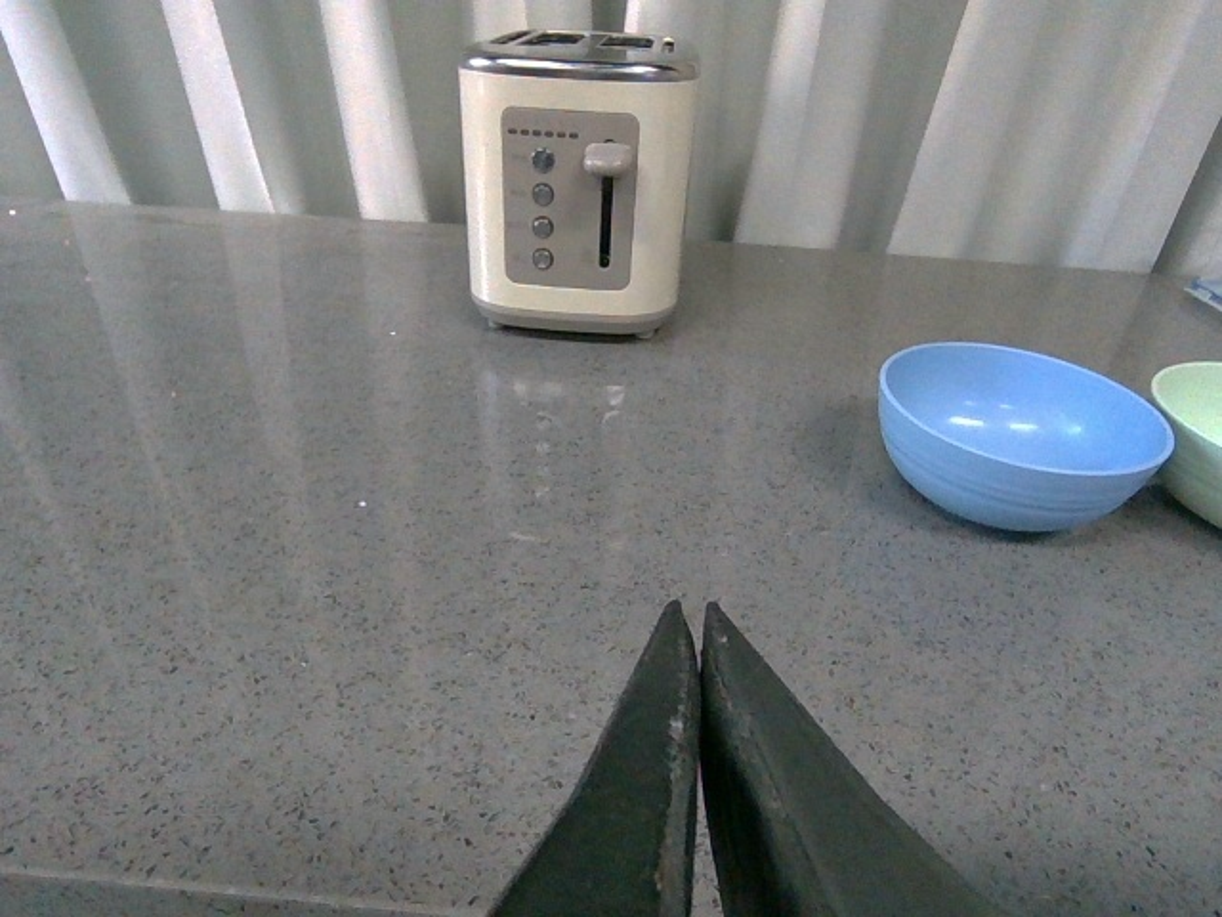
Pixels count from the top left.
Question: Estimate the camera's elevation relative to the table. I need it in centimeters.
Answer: It's 22.1 centimetres up.

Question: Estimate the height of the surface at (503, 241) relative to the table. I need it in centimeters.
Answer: It's 7.4 centimetres up.

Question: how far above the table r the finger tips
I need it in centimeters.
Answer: The drop is 14.8 centimetres.

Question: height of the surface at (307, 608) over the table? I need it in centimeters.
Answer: It's 0.0 centimetres up.

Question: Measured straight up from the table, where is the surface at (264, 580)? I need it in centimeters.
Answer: It's 0.0 centimetres up.

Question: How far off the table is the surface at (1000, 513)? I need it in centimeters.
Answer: It's 2.4 centimetres up.

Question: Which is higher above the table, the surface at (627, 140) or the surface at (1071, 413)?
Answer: The surface at (627, 140) is higher.

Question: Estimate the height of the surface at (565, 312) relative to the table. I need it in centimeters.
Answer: Its height is 2.7 centimetres.

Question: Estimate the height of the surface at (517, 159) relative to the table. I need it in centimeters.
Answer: Its height is 12.6 centimetres.

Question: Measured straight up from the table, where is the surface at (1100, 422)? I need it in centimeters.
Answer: It's 3.8 centimetres up.

